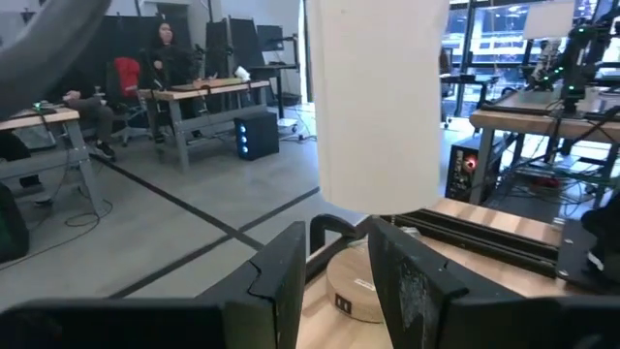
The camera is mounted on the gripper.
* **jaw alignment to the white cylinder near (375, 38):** 5cm right and 8cm up
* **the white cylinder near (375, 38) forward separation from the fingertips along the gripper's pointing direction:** 23cm
